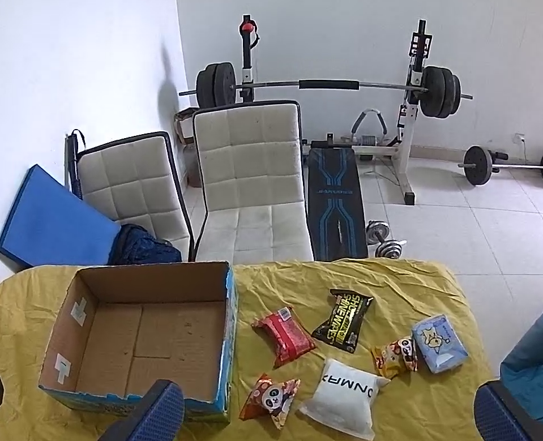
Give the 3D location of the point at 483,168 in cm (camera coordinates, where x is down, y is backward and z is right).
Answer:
(-41.3, -205.4, 141.4)

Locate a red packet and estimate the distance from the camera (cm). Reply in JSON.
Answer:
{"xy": [285, 335], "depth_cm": 58.0}

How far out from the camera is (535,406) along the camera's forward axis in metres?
0.59

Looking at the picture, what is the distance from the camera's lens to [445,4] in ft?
5.62

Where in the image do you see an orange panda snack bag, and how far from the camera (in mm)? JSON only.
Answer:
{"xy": [272, 399], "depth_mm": 472}

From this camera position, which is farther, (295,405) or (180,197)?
(180,197)

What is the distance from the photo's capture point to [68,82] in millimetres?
1067

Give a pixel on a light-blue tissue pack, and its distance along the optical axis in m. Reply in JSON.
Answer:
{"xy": [439, 349], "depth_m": 0.507}

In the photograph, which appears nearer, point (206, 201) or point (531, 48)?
point (206, 201)

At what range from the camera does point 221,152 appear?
1304 mm

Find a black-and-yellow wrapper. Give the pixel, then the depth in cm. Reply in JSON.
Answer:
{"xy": [344, 326], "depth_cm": 59.3}

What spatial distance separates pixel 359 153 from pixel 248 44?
42.26 inches

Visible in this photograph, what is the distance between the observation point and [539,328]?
68.4 cm

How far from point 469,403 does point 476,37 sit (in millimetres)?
2293

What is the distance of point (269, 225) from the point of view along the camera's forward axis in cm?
132.7

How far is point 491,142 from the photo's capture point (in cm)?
229.5

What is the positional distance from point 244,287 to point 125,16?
1.49m

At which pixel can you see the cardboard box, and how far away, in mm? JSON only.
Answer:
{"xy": [145, 340], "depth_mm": 615}

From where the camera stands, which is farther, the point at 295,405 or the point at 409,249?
the point at 409,249

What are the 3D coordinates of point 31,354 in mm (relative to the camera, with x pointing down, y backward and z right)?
(260, -606, -552)

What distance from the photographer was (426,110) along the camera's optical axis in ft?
6.16

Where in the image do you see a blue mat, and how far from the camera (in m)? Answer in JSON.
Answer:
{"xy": [48, 215], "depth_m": 0.939}

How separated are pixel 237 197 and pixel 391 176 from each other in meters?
1.33
